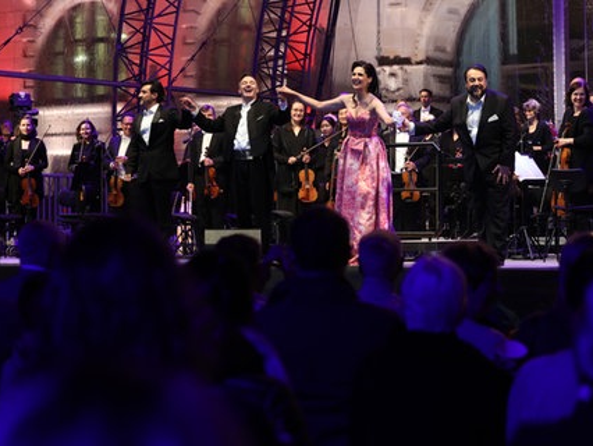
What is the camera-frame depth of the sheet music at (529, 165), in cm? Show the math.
Opposite edges: (514, 174), (544, 174)
Actual size across the view ≈ 28.3 cm
Apparent size = 544 - 514 = 30 px
Focal length ≈ 2070 px
Depth = focal length × actual size / apparent size = 2070 × 28.3 / 30 = 1952.7 cm
